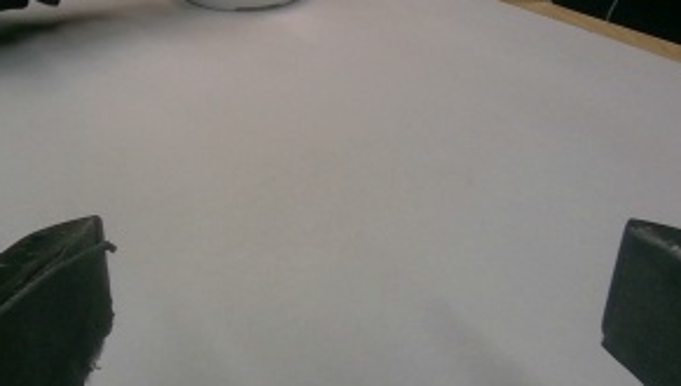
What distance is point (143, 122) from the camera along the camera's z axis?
286 millimetres

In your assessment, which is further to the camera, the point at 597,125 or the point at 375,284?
the point at 597,125

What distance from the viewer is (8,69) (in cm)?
32.8

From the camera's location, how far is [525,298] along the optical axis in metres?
0.205

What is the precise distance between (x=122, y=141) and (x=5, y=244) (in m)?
0.086

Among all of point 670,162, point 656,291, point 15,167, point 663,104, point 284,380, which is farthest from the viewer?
point 663,104

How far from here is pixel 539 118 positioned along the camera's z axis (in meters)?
0.318

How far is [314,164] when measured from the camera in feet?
0.870

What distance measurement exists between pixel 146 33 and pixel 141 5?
0.205 feet

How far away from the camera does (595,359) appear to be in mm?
186

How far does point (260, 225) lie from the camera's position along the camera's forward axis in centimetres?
22.7

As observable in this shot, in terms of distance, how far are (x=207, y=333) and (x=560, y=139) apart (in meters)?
0.226

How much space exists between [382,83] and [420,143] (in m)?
0.074

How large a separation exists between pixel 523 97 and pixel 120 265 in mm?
264

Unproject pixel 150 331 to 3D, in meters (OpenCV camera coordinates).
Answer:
(-0.069, 0.050, 0.179)

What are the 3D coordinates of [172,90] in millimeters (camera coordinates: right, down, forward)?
(-107, -66, 319)

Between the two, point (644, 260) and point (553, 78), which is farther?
point (553, 78)

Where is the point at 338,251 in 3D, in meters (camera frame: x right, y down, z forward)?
(-0.001, 0.025, 0.218)

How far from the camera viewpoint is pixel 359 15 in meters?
0.437

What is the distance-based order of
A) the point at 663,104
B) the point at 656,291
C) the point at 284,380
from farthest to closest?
1. the point at 663,104
2. the point at 284,380
3. the point at 656,291

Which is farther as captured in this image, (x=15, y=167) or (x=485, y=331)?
(x=15, y=167)

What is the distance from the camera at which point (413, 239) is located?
8.93 inches

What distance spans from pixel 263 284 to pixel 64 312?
132mm
